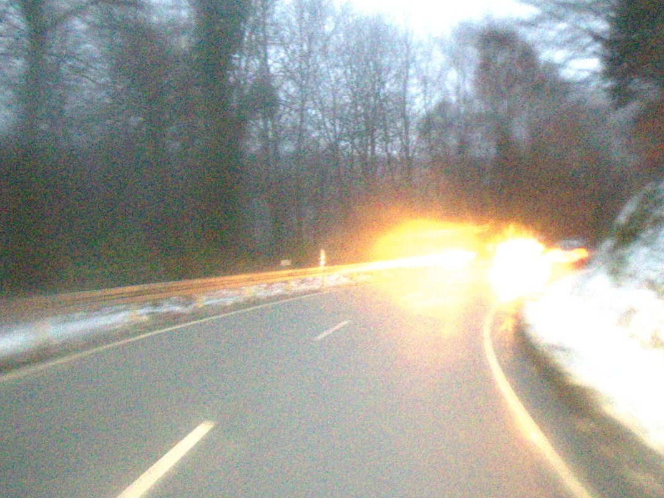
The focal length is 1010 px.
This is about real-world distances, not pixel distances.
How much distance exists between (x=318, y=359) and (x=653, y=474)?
7228 mm

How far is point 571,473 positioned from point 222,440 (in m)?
2.74

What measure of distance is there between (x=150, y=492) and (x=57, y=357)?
731 cm

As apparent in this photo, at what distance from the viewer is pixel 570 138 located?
75949 mm

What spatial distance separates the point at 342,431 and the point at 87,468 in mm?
2247

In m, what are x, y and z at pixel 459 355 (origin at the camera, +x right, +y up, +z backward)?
(1.86, -1.47, -14.56)

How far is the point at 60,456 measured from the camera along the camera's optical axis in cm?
731

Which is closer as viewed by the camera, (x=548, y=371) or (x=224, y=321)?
(x=548, y=371)

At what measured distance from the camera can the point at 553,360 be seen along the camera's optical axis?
1331 cm

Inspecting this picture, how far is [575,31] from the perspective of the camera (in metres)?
28.3

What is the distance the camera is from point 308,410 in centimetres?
986

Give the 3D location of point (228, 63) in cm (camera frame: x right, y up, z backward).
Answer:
(-506, 866, -4987)

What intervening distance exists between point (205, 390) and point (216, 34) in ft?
135

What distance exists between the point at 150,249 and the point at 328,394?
72.9 feet

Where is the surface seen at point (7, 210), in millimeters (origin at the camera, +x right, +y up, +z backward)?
(-7212, 812, -22917)

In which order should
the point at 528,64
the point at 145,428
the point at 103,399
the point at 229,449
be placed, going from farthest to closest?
the point at 528,64, the point at 103,399, the point at 145,428, the point at 229,449

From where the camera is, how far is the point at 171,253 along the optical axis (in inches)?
1239

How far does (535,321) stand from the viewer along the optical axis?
62.1ft

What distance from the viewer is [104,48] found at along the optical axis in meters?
22.1

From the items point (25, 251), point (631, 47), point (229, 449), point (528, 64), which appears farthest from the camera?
point (528, 64)

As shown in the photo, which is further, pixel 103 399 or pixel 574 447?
pixel 103 399

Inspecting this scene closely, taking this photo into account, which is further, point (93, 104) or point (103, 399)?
point (93, 104)

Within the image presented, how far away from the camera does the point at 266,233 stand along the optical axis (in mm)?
46186
